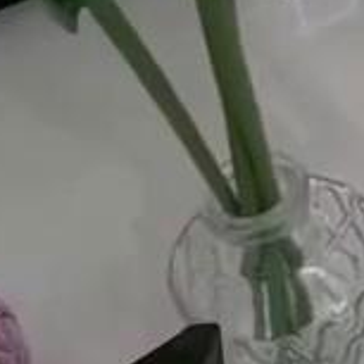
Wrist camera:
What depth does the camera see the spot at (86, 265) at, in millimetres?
360 millimetres
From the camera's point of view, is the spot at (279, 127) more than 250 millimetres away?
yes
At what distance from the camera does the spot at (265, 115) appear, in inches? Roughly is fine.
16 inches
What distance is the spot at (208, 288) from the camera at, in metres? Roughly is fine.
0.21 metres
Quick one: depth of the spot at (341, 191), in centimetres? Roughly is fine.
22 centimetres
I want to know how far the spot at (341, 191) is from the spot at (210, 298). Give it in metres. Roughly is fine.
0.05 metres
